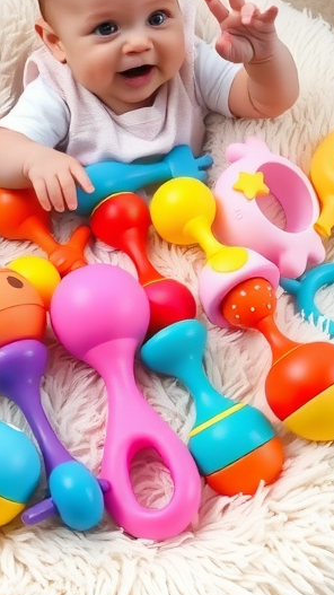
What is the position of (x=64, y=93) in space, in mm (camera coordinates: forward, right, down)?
(1154, -113, -226)

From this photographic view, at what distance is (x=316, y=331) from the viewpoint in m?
1.08

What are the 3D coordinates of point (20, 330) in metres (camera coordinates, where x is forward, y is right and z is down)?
(0.99, -0.14, 0.03)

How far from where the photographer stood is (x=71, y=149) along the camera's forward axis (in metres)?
1.18

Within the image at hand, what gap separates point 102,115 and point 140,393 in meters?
0.32

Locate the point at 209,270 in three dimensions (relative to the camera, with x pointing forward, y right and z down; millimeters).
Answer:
(1049, 42, -27)

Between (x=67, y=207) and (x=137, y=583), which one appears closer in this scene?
(x=137, y=583)

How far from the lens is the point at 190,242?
112 cm

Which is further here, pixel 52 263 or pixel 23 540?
pixel 52 263

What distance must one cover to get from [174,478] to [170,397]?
132 millimetres

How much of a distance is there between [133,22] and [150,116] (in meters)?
0.13

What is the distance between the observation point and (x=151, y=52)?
108 centimetres

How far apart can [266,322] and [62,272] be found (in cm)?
22

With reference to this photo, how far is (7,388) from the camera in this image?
1.00 m

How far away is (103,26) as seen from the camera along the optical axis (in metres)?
1.08

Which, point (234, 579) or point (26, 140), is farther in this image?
point (26, 140)

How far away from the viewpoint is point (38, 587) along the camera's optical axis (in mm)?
899

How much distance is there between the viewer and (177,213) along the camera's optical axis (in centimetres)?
109

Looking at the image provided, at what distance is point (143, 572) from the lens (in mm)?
909

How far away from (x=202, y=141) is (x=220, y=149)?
0.04 meters

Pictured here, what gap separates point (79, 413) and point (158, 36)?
1.28 ft
